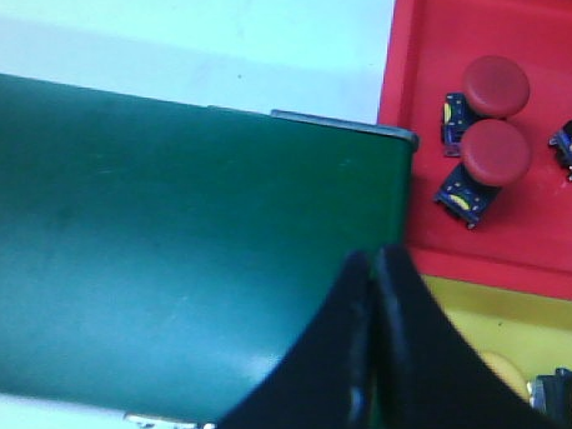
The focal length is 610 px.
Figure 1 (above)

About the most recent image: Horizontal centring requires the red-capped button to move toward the left.
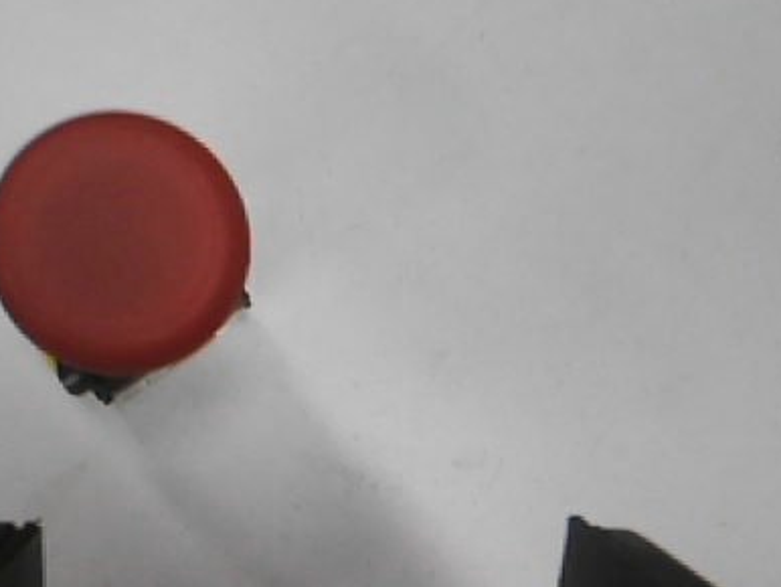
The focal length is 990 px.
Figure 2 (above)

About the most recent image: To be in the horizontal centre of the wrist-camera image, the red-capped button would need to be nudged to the right.
